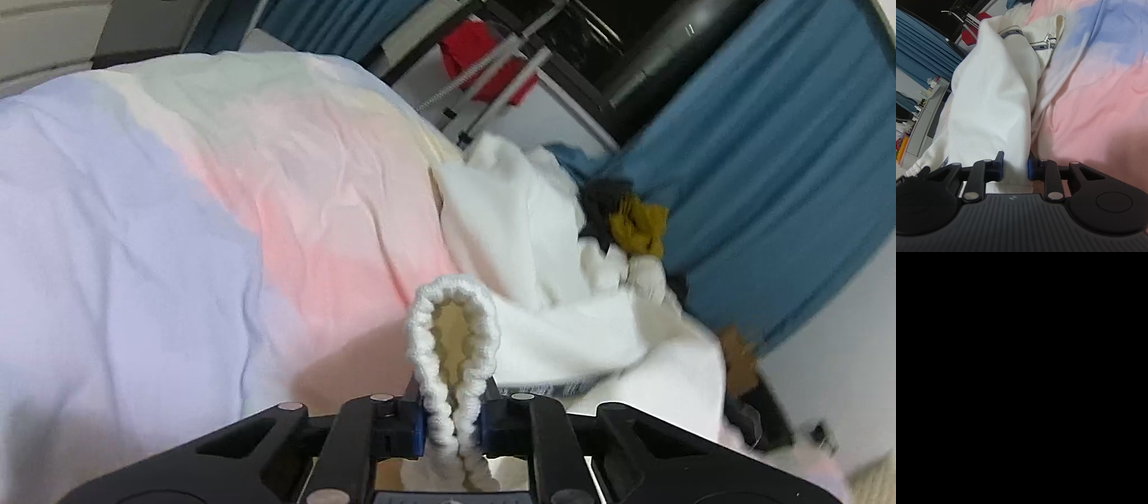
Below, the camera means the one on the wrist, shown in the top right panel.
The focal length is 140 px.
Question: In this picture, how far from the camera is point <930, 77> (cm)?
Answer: 184.7cm

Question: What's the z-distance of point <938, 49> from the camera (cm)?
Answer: 159.2cm

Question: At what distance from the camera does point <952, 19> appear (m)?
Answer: 1.336m

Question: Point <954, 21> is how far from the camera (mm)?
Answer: 1361mm

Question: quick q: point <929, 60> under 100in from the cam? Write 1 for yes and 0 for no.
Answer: 1

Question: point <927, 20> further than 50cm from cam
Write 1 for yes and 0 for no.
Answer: 1

